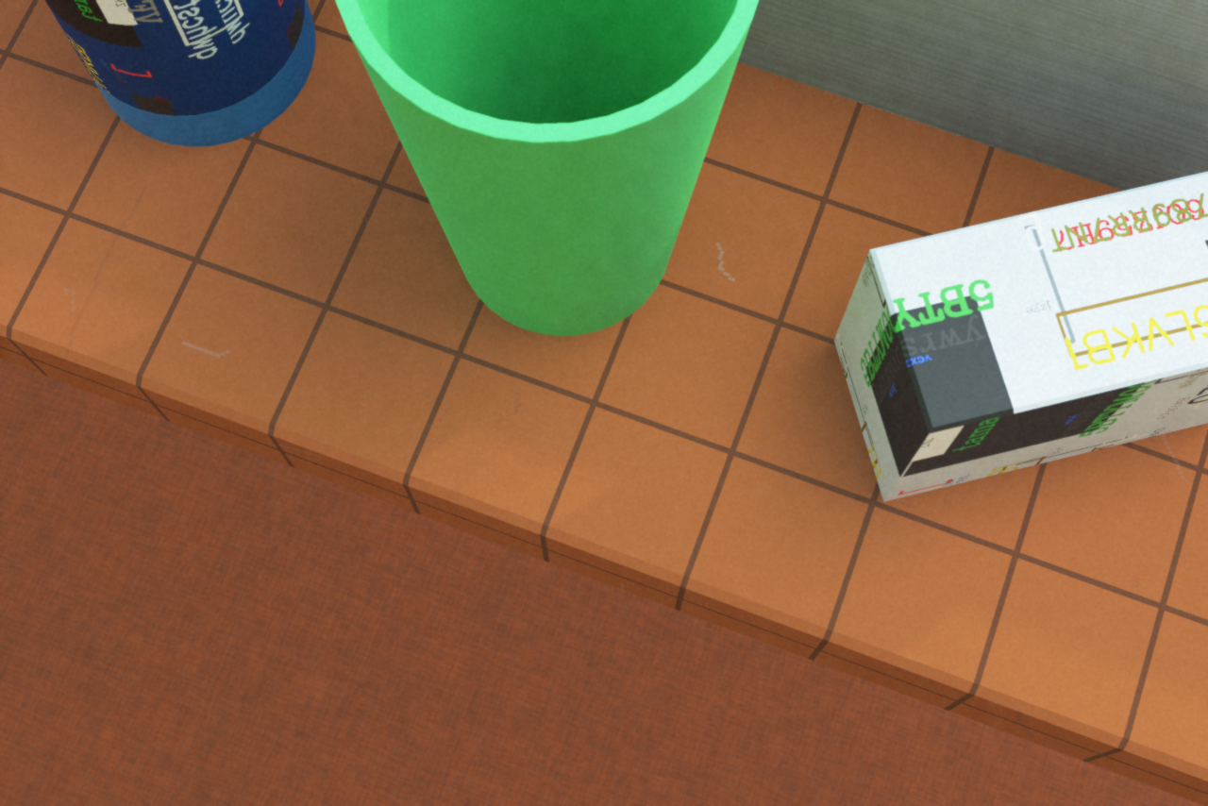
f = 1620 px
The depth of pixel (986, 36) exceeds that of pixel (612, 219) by two inches.
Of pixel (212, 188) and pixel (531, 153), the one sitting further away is pixel (212, 188).
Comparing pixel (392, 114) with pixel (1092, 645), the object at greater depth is pixel (1092, 645).
